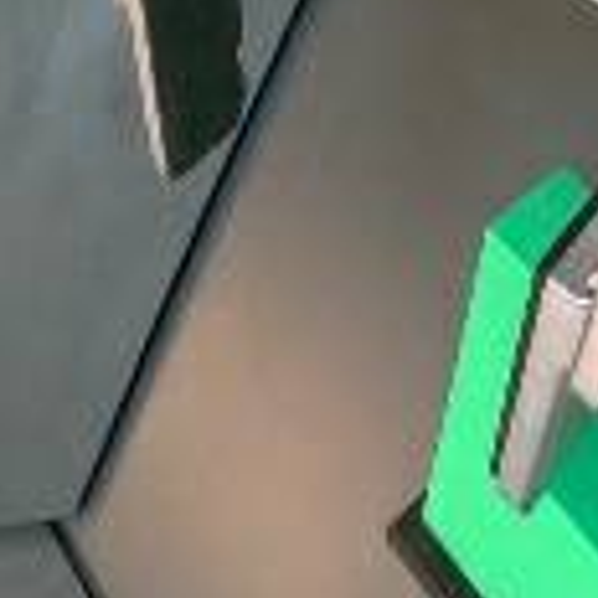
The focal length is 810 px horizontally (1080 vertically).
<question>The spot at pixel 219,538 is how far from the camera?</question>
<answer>14.1 inches</answer>
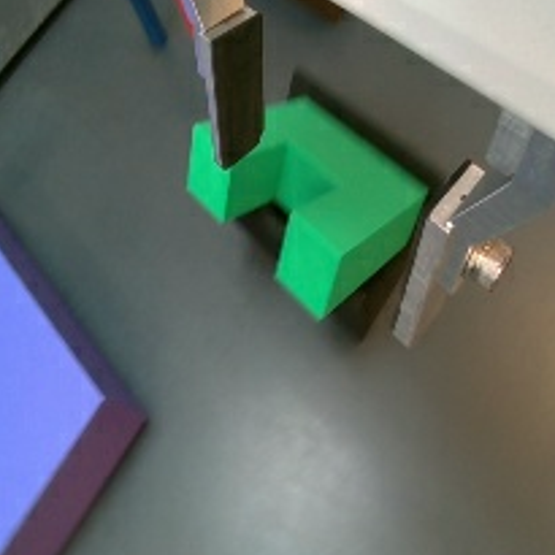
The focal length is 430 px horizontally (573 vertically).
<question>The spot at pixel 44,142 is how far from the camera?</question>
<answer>15.3 inches</answer>
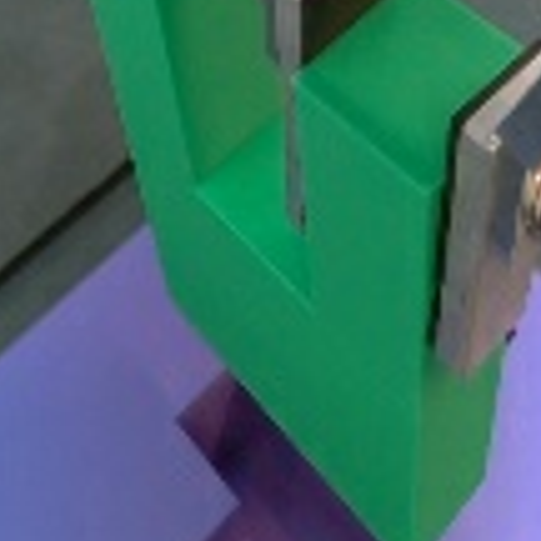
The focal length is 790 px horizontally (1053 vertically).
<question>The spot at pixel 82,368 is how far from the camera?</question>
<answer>11.6 inches</answer>
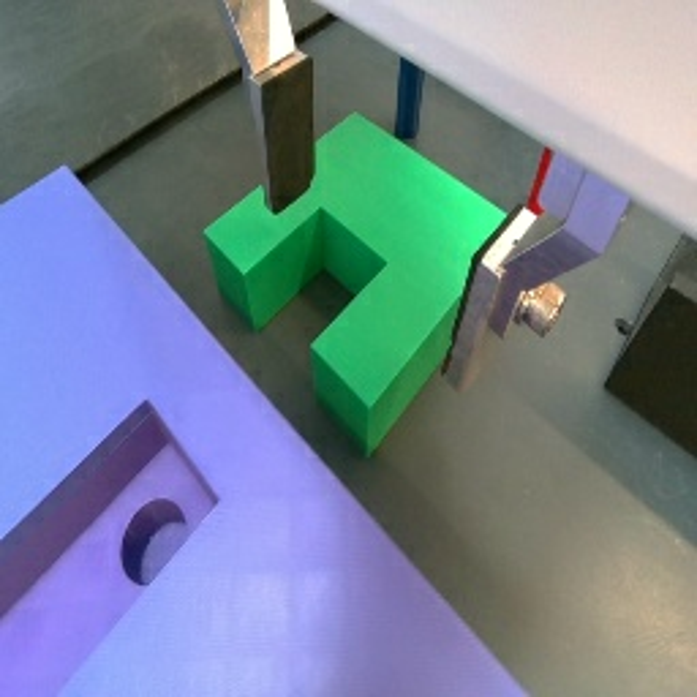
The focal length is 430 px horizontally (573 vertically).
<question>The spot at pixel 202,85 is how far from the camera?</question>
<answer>11.2 inches</answer>
